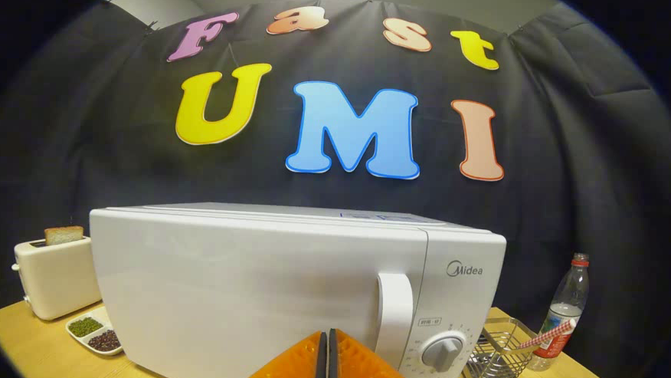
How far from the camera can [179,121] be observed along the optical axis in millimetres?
644

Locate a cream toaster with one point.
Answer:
(57, 276)

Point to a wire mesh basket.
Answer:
[498,354]

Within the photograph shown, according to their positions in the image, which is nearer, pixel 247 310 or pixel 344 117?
pixel 247 310

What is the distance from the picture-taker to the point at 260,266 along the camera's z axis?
0.464 feet

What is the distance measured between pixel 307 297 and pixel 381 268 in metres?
0.050

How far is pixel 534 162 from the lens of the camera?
610 mm

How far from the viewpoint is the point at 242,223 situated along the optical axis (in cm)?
14.4

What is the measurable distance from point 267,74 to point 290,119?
0.695 ft

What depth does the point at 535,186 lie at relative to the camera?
59.3 centimetres

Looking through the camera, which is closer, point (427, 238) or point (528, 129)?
point (427, 238)

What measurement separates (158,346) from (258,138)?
581 millimetres

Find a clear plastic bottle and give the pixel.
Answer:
(567, 308)

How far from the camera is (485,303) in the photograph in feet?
0.454

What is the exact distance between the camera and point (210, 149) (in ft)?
2.056

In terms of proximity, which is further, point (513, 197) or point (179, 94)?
point (179, 94)

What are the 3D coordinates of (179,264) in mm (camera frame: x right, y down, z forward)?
(-109, 55, 143)

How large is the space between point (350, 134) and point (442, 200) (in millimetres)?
299

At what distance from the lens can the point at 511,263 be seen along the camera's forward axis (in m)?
0.552

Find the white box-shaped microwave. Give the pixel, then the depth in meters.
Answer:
(264, 293), 0.140 meters

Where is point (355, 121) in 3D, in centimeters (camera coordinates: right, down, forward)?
(5.0, -20.3, 63.3)
